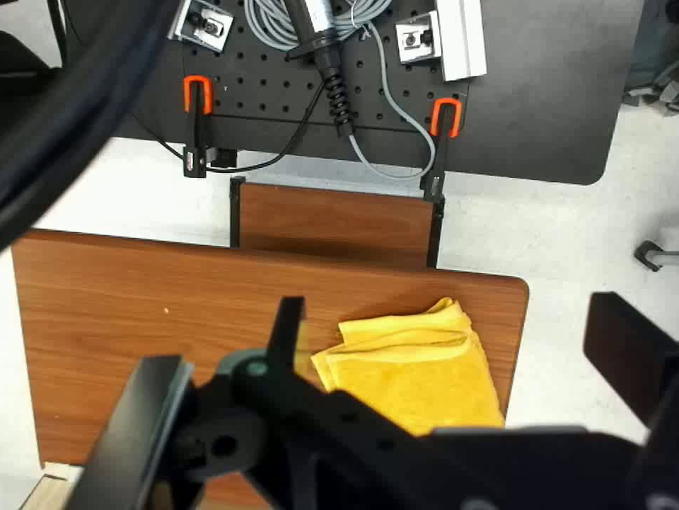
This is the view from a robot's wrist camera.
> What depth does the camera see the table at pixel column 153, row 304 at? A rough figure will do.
Roughly 62 centimeters from the viewpoint.
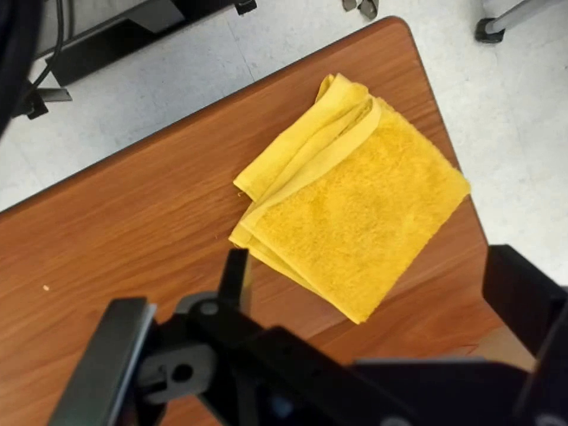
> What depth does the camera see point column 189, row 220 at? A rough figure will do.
Roughly 41 centimeters from the viewpoint.
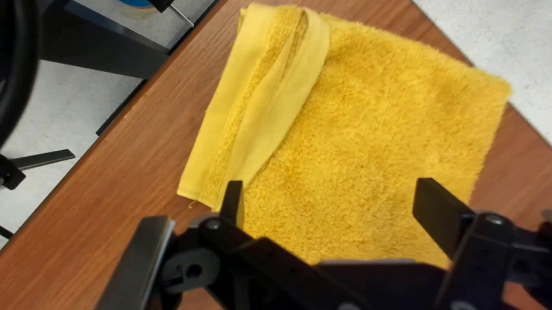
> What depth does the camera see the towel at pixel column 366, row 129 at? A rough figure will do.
Roughly 20 centimeters from the viewpoint.
